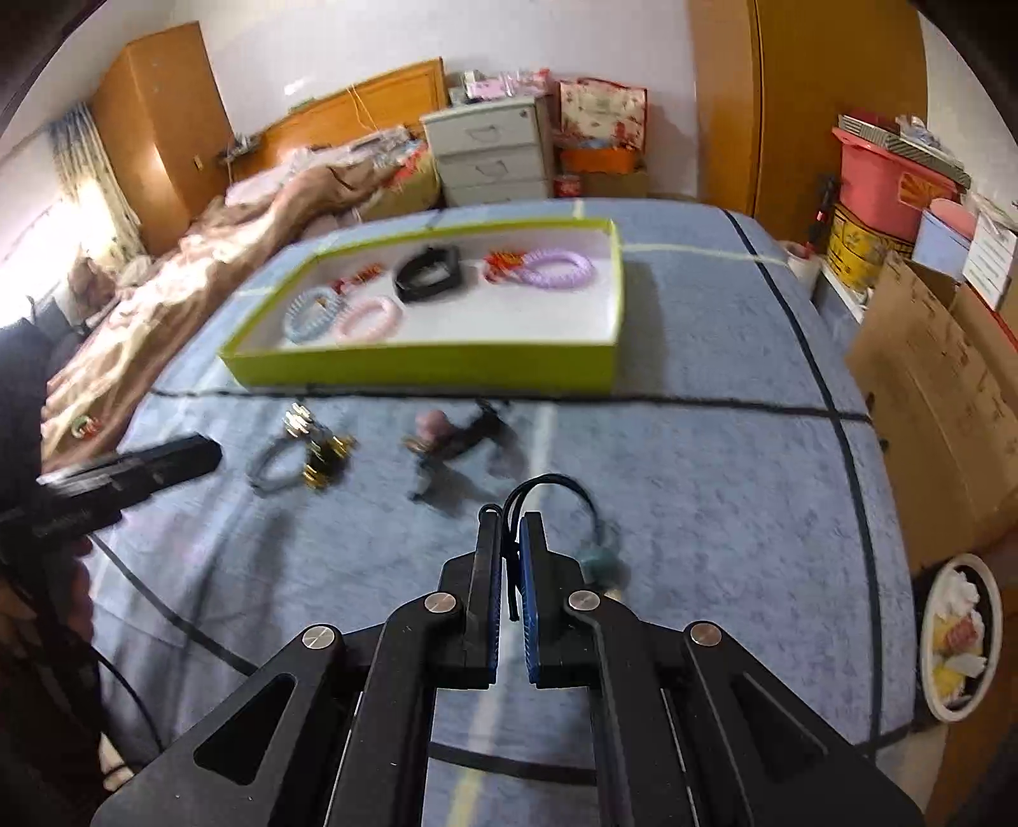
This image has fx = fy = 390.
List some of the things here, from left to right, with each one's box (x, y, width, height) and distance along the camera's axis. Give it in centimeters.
1. green and white box: [220, 218, 404, 177]; 23.2 cm
2. black hair tie with charms: [248, 403, 108, 93]; 18.5 cm
3. light blue coil hair tie: [282, 286, 63, 58]; 30.1 cm
4. pink coil hair tie: [334, 298, 67, 44]; 26.3 cm
5. purple coil hair tie: [516, 249, 78, 40]; 25.1 cm
6. cardboard box: [580, 168, 69, 30]; 127.7 cm

